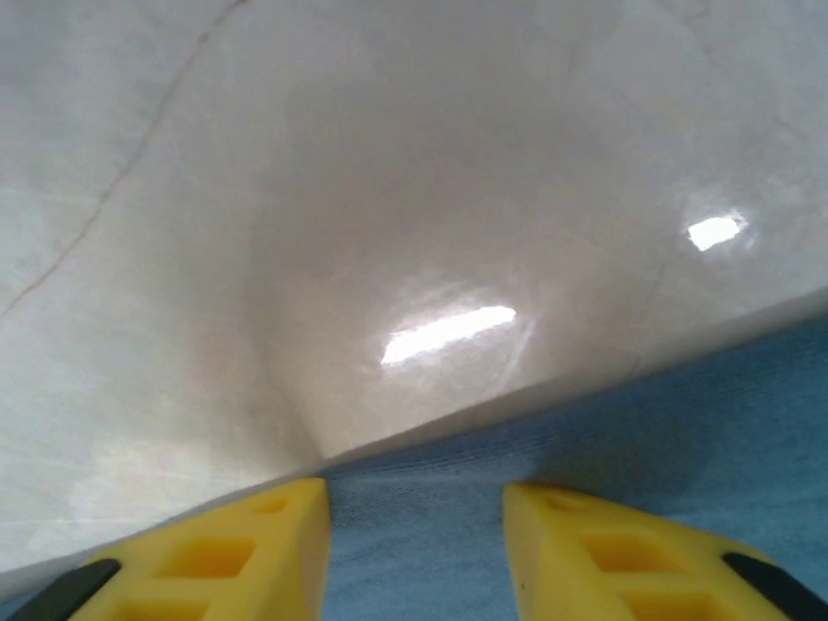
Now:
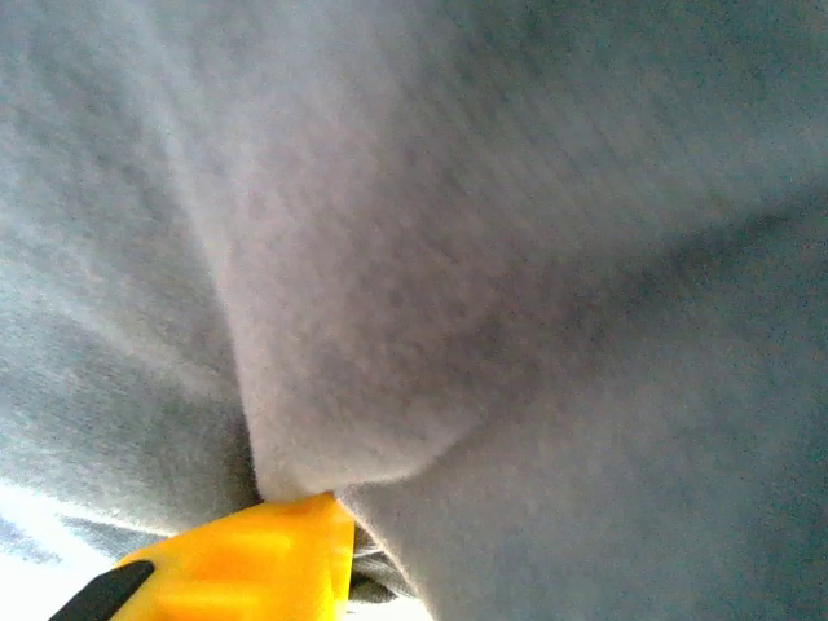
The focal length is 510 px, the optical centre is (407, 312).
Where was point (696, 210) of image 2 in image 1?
out of view
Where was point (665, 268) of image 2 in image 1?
out of view
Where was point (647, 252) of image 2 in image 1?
out of view
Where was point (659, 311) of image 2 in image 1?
out of view
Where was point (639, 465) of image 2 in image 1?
out of view
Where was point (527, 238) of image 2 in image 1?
out of view
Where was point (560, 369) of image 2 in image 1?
out of view
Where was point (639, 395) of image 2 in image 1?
out of view
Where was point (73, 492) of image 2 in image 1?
out of view
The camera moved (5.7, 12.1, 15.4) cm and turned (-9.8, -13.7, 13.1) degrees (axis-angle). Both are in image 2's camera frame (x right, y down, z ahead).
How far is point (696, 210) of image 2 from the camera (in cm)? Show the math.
In image 1: out of view, so can't triangulate
Depth: about 6.1 cm
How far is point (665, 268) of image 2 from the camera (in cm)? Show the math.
In image 1: out of view, so can't triangulate
Depth: about 6.5 cm
